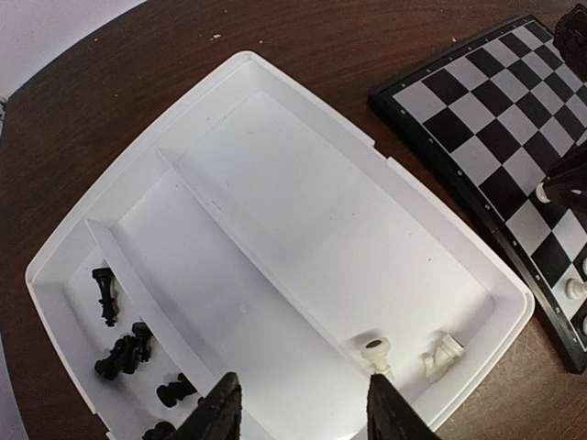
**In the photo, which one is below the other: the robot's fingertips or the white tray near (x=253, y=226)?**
The robot's fingertips appear below the white tray near (x=253, y=226) in the photo.

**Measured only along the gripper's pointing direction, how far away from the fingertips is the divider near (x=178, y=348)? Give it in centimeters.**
About 7.1 centimeters, forward only.

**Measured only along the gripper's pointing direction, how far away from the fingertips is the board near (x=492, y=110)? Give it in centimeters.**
About 17.2 centimeters, forward only.

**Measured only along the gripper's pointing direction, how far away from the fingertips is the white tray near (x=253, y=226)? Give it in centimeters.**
About 13.6 centimeters, forward only.

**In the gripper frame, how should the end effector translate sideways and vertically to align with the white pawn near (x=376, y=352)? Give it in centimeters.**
You'd move 4.4 centimeters right and 5.3 centimeters down.

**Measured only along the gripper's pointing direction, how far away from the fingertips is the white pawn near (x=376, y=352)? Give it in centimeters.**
About 6.5 centimeters, forward only.

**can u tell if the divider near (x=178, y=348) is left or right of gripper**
Left, as far as I can tell.

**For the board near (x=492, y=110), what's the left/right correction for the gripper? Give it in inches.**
From here, 6.1 inches right.

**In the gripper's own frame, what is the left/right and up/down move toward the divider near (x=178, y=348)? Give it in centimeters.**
It's 8.4 centimeters left and 6.2 centimeters down.

